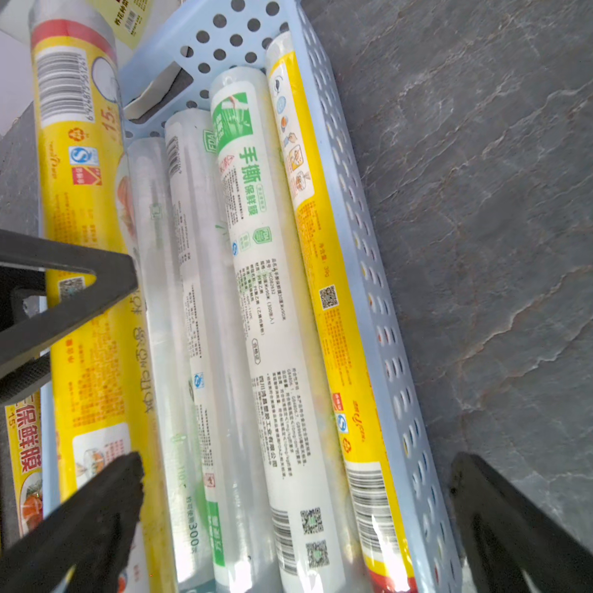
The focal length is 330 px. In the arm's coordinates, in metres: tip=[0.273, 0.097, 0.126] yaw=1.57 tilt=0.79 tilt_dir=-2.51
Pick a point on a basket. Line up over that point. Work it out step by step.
Basket: at (217, 35)
Spot straight below the gripper: (374, 424)
Offset right in the picture ≈ -0.087 m
Offset up in the picture ≈ 0.216 m
Picture right, in the arm's axes = (cos(yaw), sin(yaw)) = (cos(1.57), sin(1.57)) = (0.001, 1.000)
Picture up, in the arm's axes = (-sin(yaw), cos(yaw)) = (-1.000, 0.001)
Move = offset right × picture right + offset up × picture up = -0.087 × (0.001, 1.000) + 0.216 × (-1.000, 0.001) = (-0.216, -0.087) m
Goal = tip + move = (0.273, 0.097) + (-0.216, -0.087) = (0.057, 0.010) m
Distance to move = √((-0.216)² + (-0.087)²) = 0.233 m
Already lined up (within 0.02 m)? 0.233 ≥ 0.02, so no
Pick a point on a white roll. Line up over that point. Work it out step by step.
White roll: at (233, 468)
Spot straight below the gripper: (374, 424)
Offset right in the picture ≈ -0.083 m
Offset up in the picture ≈ -0.031 m
Picture right, in the arm's axes = (cos(yaw), sin(yaw)) = (cos(1.57), sin(1.57)) = (0.001, 1.000)
Picture up, in the arm's axes = (-sin(yaw), cos(yaw)) = (-1.000, 0.001)
Move = offset right × picture right + offset up × picture up = -0.083 × (0.001, 1.000) + (-0.031) × (-1.000, 0.001) = (0.031, -0.083) m
Goal = tip + move = (0.273, 0.097) + (0.031, -0.083) = (0.304, 0.014) m
Distance to move = √(0.031² + (-0.083)²) = 0.089 m
Already lined up (within 0.02 m)? 0.089 ≥ 0.02, so no
